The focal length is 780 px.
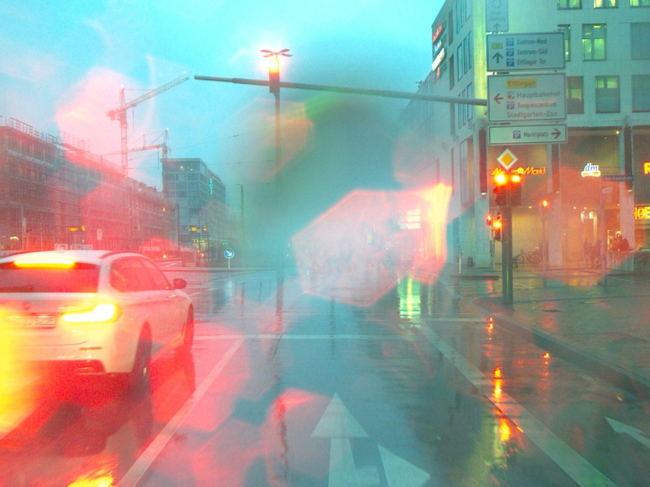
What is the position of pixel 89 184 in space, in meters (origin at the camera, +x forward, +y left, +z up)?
(7.81, 2.34, 0.55)

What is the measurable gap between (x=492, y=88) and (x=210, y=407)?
14639 mm

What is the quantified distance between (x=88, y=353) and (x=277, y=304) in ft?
138

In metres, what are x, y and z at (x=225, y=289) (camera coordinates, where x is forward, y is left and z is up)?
(49.32, 6.27, -2.77)

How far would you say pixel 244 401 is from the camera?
306 inches

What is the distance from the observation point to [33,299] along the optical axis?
7.73m

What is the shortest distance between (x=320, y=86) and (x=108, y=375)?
13693 mm

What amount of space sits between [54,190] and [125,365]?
1.81 m

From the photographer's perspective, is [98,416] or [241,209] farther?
[241,209]

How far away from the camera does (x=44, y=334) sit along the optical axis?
772 centimetres

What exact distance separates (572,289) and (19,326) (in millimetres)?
15464

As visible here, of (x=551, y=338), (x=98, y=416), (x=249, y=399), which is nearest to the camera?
(x=98, y=416)

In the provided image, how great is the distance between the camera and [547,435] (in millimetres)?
6334

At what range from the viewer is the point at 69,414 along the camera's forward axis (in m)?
7.58

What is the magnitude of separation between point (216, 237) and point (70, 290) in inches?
1647

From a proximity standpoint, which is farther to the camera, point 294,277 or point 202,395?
point 294,277

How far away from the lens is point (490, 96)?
20.2 metres

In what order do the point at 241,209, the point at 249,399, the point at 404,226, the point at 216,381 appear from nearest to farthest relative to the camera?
the point at 249,399 < the point at 216,381 < the point at 241,209 < the point at 404,226

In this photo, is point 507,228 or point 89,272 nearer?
point 89,272

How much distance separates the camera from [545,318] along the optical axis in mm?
15454

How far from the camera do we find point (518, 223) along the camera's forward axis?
60.5 metres

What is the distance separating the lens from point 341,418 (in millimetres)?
7223

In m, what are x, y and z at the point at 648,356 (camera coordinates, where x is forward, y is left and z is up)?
(9.88, -4.18, -1.40)
